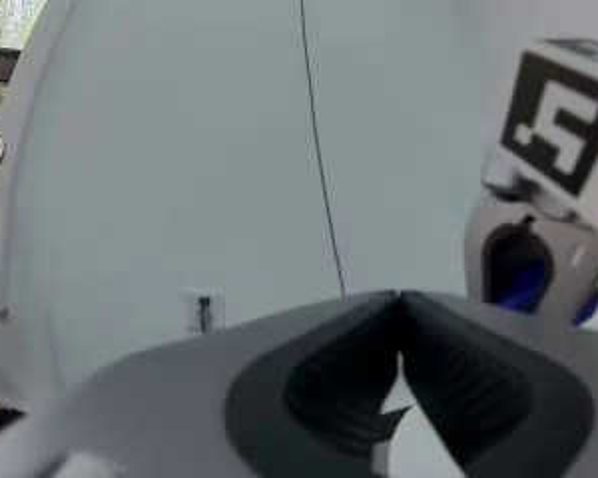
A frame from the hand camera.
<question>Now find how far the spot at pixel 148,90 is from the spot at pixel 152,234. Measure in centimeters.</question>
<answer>~35.5 cm</answer>
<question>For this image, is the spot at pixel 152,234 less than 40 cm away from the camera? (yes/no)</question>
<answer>no</answer>
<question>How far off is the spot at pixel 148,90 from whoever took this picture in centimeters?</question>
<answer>~71.0 cm</answer>
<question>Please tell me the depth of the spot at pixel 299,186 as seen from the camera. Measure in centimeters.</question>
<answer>~78.1 cm</answer>
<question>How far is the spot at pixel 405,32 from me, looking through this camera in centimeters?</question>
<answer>~83.6 cm</answer>
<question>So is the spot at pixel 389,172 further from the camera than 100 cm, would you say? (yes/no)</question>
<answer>no</answer>
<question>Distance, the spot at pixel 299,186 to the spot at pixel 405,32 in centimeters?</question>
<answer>~68.1 cm</answer>
